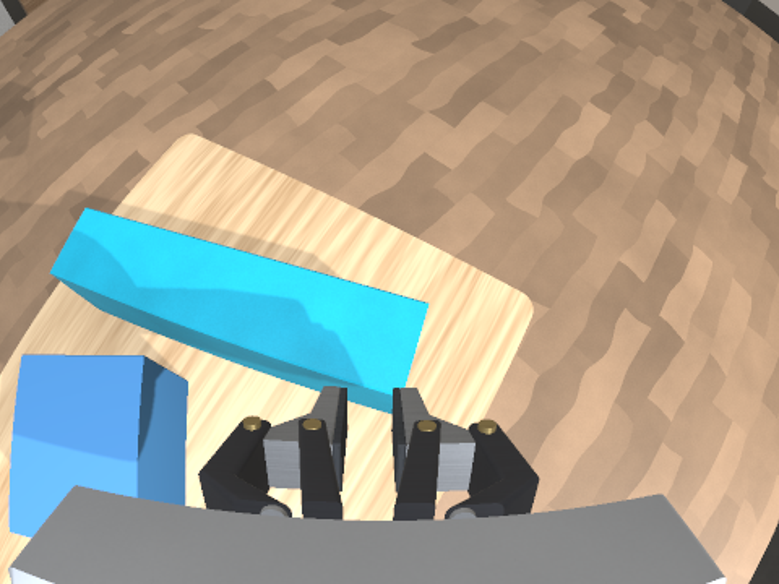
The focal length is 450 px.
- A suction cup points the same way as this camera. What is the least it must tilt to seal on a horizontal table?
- Approximately 23 deg
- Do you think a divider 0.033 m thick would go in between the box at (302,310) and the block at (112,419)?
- No
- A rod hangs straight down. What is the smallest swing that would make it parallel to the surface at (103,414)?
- Approximately 90 deg
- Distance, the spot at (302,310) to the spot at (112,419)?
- Approximately 0.086 m
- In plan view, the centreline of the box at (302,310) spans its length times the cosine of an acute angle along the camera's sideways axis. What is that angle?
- Approximately 16 deg
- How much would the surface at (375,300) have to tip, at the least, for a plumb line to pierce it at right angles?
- Approximately 0 deg
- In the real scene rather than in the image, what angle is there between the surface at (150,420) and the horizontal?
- Approximately 90 deg
